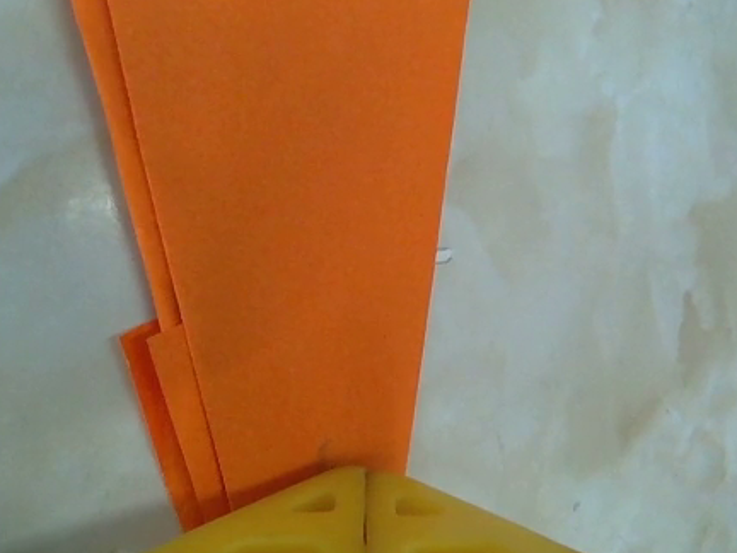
### Tell me how far into the scene the spot at pixel (x=157, y=159) sits, measured from the camera.
Around 7.6 centimeters.

### Please report the distance between the lens and the spot at pixel (x=168, y=38).
7.5 centimeters.

### Tell me how far it is between the spot at pixel (x=173, y=52) and the spot at pixel (x=23, y=86).
Looks like 1.6 centimeters.

### Tell me which of the spot at pixel (x=173, y=52) and the spot at pixel (x=481, y=19) is more distant from the lens.
The farther one is the spot at pixel (x=481, y=19).

### Report the depth value at the spot at pixel (x=34, y=285).
Maybe 7.2 centimeters.

